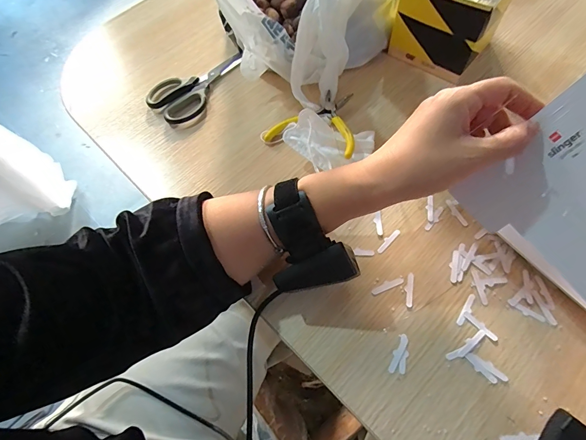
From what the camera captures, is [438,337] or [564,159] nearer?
[564,159]

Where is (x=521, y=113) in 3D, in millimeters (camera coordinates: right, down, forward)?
(176, -82, 262)

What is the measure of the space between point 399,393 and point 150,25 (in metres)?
0.606

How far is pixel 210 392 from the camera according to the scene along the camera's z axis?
453mm

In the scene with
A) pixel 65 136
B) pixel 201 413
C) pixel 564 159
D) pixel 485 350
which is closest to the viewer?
pixel 564 159

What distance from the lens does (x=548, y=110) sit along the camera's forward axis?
0.253 metres

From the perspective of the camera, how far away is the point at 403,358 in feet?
0.970

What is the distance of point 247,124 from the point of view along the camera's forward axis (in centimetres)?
42.6

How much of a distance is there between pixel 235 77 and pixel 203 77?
0.043 metres

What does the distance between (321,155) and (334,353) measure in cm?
20.1

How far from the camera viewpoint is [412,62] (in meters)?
0.450

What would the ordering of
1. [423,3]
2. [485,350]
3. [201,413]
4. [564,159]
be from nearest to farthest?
[564,159] < [485,350] < [423,3] < [201,413]

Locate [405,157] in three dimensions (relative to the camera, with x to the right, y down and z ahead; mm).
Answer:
(85, -48, 258)

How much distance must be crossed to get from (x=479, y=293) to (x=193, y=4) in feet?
1.905

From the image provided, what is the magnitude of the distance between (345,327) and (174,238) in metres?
0.171

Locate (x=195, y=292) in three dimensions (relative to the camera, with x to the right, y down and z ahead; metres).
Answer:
(-0.082, 0.061, 0.287)

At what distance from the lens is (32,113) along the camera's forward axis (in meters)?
1.458

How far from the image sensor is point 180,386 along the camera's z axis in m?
0.443

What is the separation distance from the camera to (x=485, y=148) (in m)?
0.246

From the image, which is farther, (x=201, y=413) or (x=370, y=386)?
(x=201, y=413)

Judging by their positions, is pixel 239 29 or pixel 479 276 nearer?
pixel 479 276

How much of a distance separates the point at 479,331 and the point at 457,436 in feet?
0.285

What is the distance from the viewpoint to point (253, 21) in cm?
40.1
